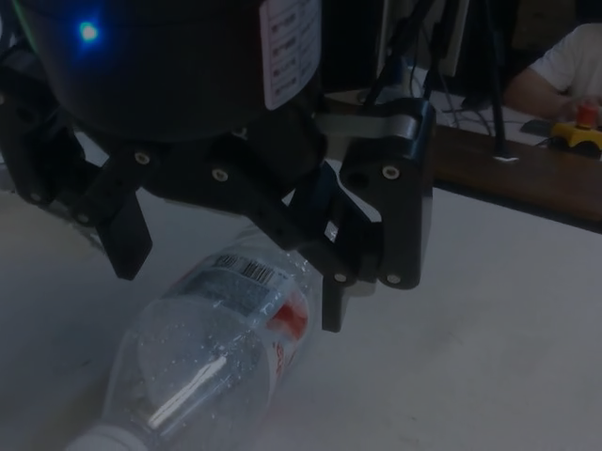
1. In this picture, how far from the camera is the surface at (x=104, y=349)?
approx. 29.9 centimetres
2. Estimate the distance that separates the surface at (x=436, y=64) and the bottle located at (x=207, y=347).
approx. 101.6 centimetres
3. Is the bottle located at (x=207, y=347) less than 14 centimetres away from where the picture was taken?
no
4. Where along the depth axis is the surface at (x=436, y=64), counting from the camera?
approx. 112.2 centimetres
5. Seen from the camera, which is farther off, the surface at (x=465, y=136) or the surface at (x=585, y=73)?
the surface at (x=585, y=73)
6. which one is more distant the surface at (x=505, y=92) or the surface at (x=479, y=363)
the surface at (x=505, y=92)
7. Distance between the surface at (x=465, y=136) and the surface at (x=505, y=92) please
approx. 71.9 centimetres
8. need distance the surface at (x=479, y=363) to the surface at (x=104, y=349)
approx. 20.8 centimetres
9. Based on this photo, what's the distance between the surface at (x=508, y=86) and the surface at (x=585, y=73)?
approx. 21.5 centimetres
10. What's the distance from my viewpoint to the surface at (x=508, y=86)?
approx. 174.7 centimetres
